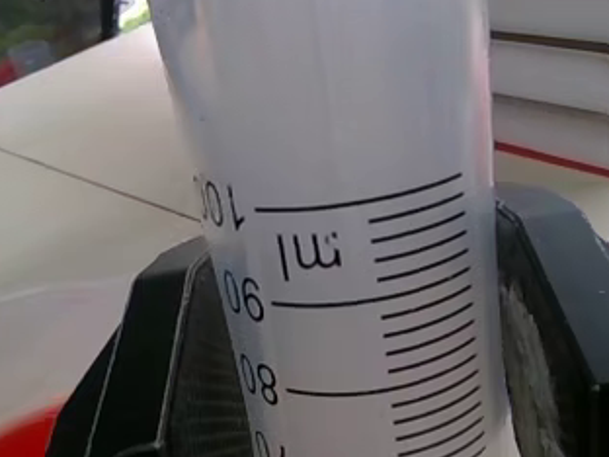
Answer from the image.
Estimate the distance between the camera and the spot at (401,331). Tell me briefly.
Looks like 7.9 centimetres.
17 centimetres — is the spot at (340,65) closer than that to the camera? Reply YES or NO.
YES
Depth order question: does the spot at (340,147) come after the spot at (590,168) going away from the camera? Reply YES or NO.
NO
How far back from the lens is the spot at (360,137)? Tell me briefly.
7.4 centimetres, roughly.
